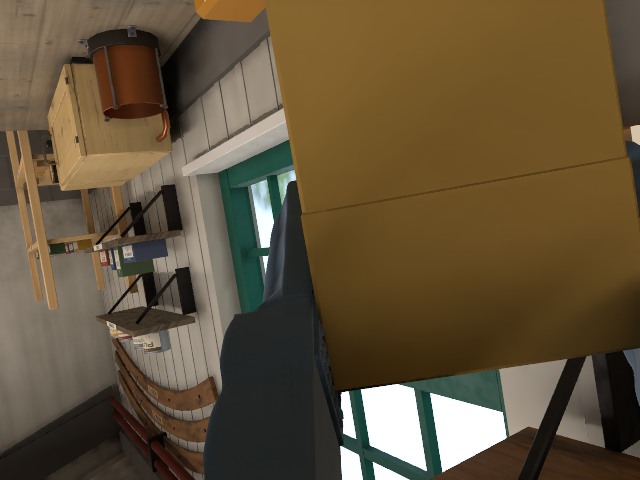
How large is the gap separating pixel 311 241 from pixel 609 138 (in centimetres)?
7.4

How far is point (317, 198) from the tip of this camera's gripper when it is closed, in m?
0.074

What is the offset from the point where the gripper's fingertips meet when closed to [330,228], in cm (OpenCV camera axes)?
(0.1, 0.6, -7.5)

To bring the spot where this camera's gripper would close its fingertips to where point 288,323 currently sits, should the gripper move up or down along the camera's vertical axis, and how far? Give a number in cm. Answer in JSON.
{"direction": "down", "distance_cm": 2.9}

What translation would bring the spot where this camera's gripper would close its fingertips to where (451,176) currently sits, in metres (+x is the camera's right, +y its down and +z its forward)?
(0.030, -0.006, -0.077)

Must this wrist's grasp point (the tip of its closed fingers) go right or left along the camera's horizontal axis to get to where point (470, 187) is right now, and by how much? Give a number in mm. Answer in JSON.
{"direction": "right", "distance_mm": 34}

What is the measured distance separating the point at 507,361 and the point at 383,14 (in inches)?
3.48

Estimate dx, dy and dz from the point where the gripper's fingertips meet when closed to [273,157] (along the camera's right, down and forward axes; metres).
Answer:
(-0.134, -0.226, 1.301)

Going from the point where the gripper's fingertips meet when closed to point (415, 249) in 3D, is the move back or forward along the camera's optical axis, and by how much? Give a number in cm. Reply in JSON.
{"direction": "back", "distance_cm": 7.6}

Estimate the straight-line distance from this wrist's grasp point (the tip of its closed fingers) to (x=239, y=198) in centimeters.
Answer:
164.3

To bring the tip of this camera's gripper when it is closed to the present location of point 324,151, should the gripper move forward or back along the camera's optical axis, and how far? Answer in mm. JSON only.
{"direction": "back", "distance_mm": 75}

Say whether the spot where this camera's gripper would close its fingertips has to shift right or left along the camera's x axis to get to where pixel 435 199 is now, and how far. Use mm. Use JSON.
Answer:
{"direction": "right", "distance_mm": 26}

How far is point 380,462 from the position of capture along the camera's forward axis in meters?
1.326

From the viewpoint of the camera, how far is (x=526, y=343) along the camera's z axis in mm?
127

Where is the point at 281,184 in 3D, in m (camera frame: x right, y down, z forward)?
(-0.172, -0.248, 2.361)

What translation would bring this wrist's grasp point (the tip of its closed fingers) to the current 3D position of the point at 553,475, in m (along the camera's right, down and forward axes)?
(0.259, 0.272, 0.386)

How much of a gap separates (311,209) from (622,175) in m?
0.073

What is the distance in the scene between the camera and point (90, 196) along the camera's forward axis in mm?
3646

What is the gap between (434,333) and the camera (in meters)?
0.129

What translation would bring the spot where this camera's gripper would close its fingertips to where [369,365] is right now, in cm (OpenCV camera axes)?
(1.1, 4.0, -7.3)
